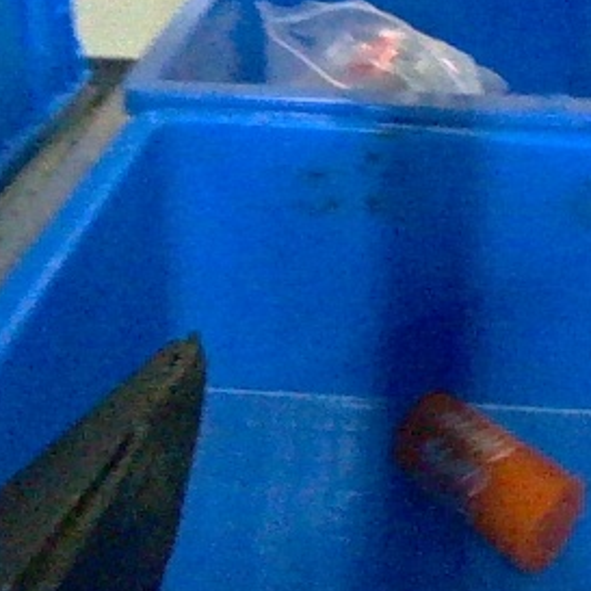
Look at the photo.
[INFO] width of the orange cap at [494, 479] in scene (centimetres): 4.0
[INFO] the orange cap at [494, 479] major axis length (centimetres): 9.0
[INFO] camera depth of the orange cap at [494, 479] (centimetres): 38.1
